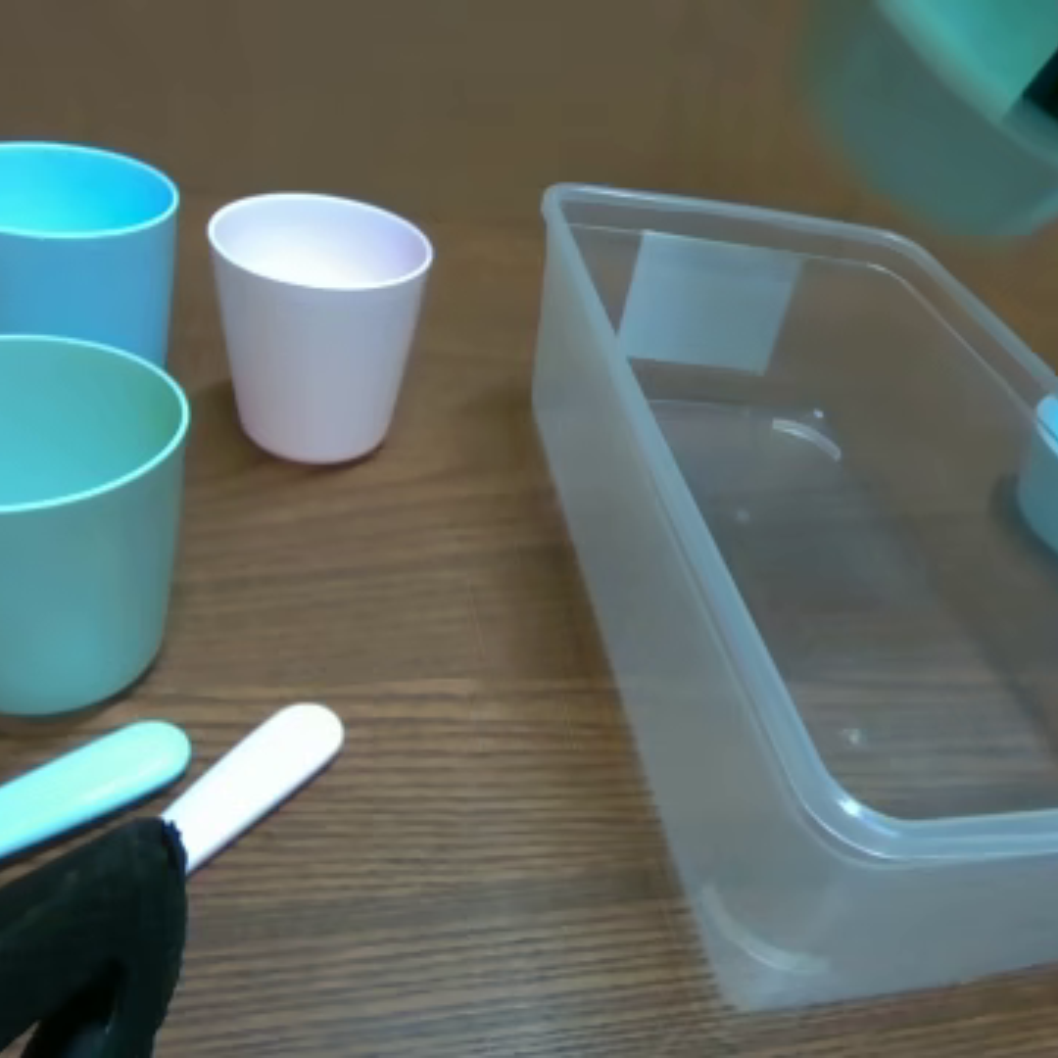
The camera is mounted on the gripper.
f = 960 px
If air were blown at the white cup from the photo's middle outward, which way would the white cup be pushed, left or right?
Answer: left
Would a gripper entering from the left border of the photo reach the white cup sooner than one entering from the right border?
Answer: yes
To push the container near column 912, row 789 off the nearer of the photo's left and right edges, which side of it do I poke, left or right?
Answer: left
